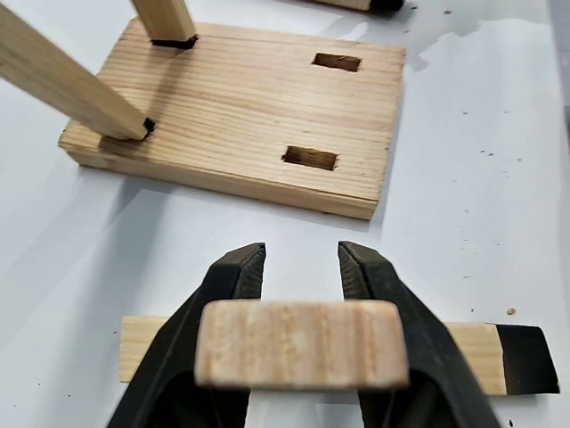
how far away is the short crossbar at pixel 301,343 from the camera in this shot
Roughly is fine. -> 0.05 m
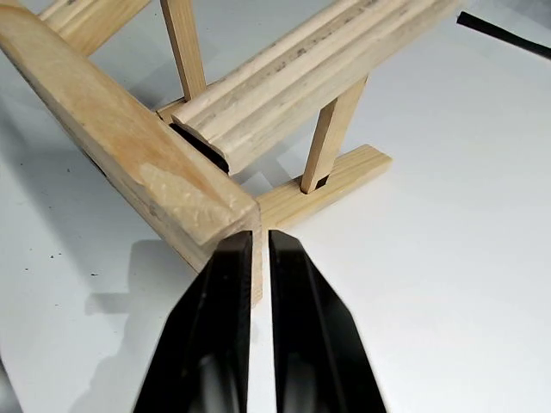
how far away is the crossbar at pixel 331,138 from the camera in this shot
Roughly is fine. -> 0.18 m
